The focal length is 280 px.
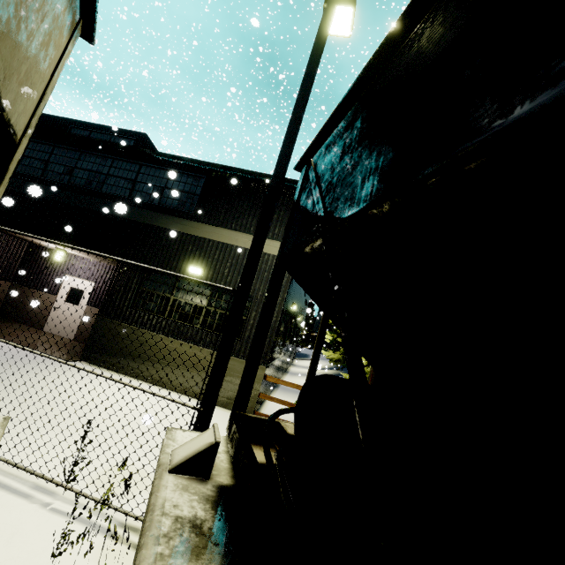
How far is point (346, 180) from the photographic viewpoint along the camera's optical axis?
5.84ft

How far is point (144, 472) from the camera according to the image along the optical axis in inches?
174

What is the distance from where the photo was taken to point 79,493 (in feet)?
11.6

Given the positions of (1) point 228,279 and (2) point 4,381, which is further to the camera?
(1) point 228,279

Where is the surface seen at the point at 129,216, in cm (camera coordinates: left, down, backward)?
(550, -236, -1015)

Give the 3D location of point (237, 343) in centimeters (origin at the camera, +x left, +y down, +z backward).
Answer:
(140, 193, -889)

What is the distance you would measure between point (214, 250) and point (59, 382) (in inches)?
215

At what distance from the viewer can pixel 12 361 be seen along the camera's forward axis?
754 centimetres

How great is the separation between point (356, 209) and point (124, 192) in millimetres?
11420

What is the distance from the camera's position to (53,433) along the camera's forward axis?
4785 millimetres

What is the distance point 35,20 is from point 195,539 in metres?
2.72

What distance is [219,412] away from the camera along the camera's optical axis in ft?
26.6

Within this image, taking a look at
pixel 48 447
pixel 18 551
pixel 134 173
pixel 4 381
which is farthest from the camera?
pixel 134 173

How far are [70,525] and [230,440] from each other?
242 centimetres

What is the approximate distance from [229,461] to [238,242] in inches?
312

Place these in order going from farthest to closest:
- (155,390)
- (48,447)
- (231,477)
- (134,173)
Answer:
(134,173) → (155,390) → (48,447) → (231,477)

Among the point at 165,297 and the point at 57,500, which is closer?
the point at 57,500

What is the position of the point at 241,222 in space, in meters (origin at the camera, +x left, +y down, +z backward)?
(1.41, -2.05, -9.70)

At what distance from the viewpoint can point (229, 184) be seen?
10.0m

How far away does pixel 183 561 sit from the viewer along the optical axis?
1233 mm

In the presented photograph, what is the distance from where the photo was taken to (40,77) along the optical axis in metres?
1.79

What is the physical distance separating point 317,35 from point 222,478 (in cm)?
688
